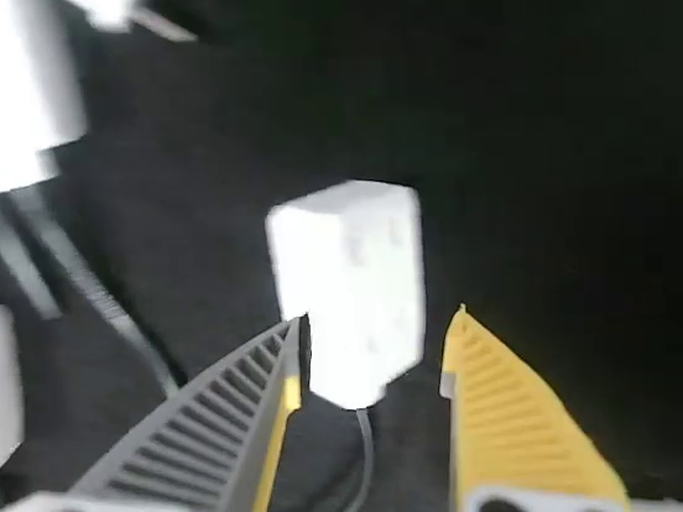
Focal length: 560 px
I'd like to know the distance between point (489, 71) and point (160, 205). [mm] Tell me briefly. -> Best guess: 92 millimeters.
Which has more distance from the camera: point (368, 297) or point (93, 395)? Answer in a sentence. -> Point (93, 395) is the more distant one.
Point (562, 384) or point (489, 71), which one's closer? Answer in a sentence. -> The nearer one is point (489, 71).
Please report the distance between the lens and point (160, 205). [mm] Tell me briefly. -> Looks like 153 millimeters.
